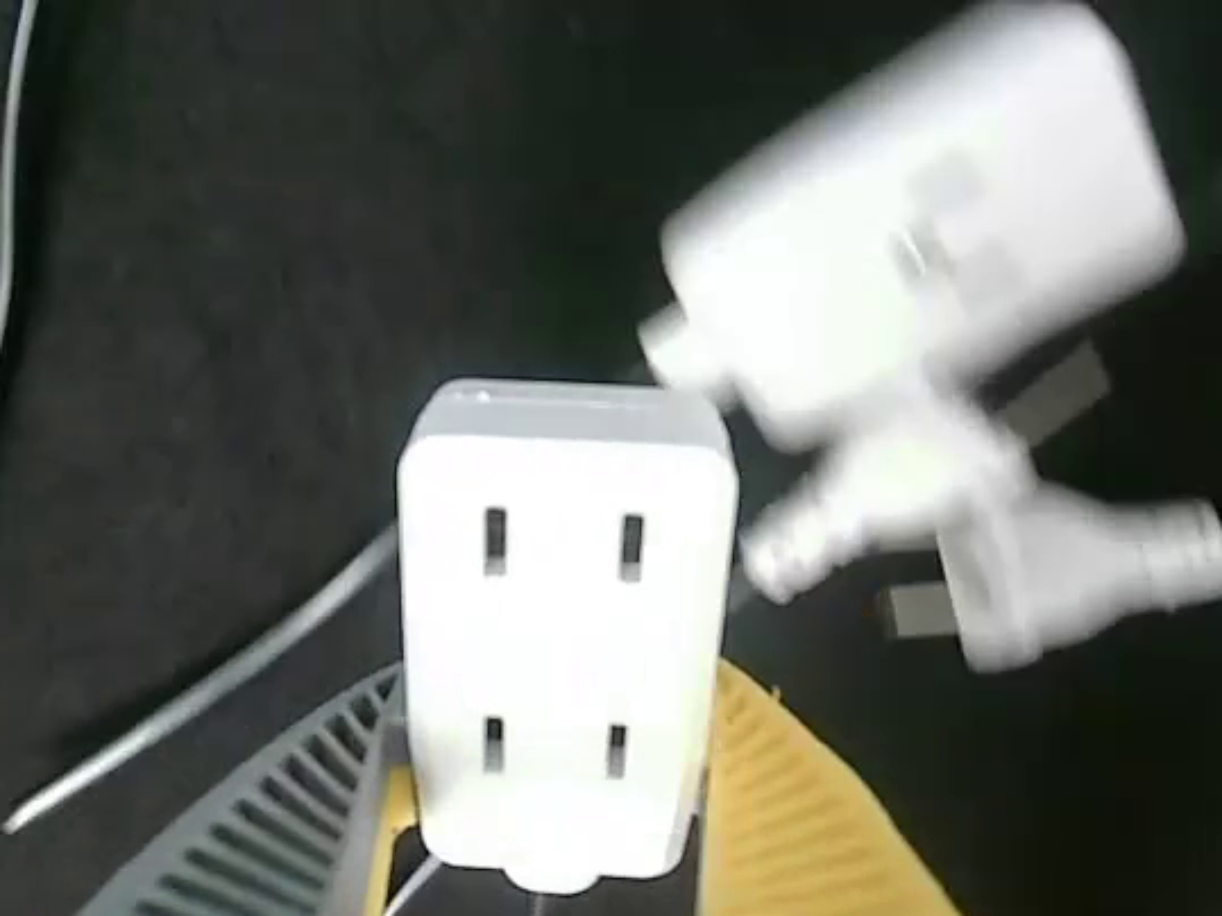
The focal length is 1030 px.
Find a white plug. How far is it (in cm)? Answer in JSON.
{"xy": [567, 511], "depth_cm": 9.9}
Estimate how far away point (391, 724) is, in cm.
11.2
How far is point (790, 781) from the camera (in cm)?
10.4
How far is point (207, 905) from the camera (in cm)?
8.7
